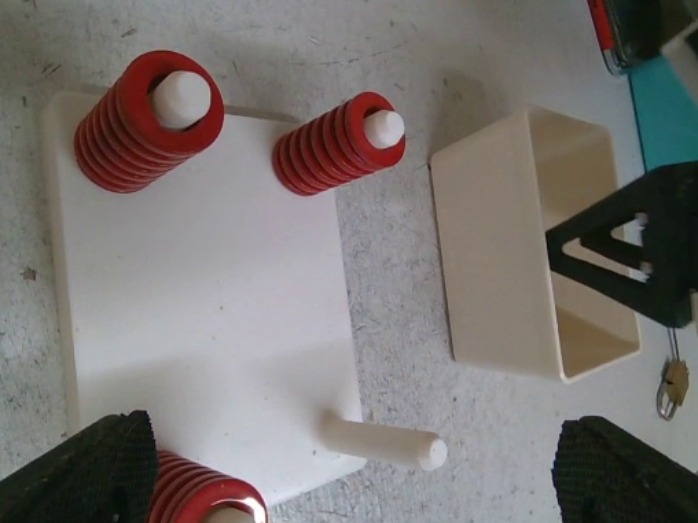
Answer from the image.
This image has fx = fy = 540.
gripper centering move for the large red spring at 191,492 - left by 4.6 cm, down by 4.7 cm
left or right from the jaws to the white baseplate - left
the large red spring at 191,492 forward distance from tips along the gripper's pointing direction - 3.0 cm
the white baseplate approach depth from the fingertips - 11.1 cm
